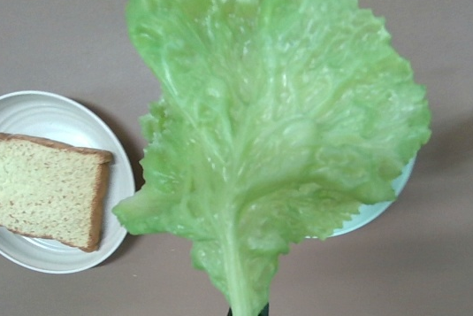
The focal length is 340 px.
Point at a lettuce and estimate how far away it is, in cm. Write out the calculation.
Location: (290, 116)
Edges: (135, 47), (341, 223)
Span in pixels = sqrt((341 - 135)^2 + (223 - 47)^2) = 271 px
Actual span: about 9.7 cm
Depth = focal length * actual span / span in pixels = 340 * 9.7 / 271 = 12.2 cm
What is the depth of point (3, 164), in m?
0.36
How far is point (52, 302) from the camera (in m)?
0.42
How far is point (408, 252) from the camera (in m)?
0.38
